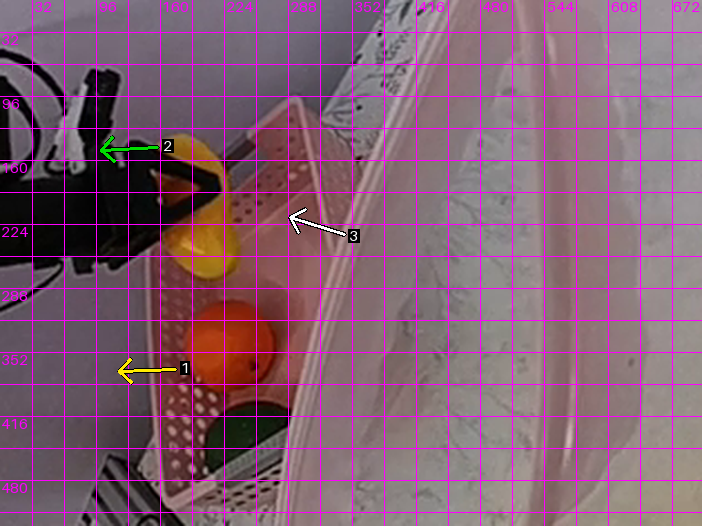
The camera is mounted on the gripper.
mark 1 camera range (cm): 75
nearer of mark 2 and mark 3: mark 2
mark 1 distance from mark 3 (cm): 24
